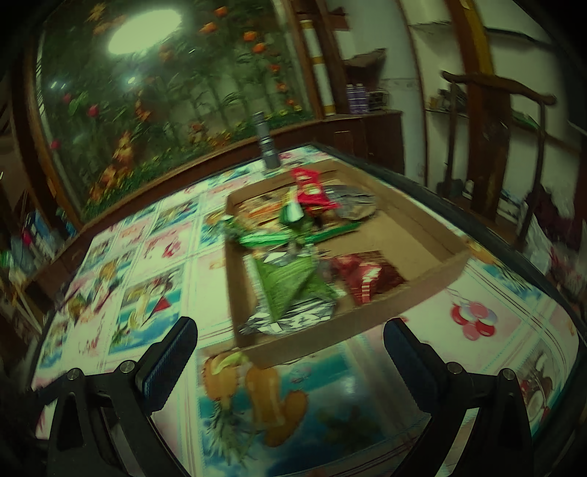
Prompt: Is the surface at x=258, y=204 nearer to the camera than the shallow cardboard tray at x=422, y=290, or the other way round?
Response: shallow cardboard tray at x=422, y=290

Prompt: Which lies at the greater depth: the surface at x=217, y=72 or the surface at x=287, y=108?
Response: surface at x=287, y=108

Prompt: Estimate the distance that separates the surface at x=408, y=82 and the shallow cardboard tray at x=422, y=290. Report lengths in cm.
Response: 162.9

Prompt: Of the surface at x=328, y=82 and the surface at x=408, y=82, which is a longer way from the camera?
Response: surface at x=328, y=82

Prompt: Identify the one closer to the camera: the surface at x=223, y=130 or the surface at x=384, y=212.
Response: surface at x=384, y=212

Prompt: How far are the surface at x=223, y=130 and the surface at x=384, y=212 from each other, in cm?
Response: 127.5

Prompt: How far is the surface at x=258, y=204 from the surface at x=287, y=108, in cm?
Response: 127.2

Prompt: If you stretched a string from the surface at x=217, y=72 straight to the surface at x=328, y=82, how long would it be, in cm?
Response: 77.4

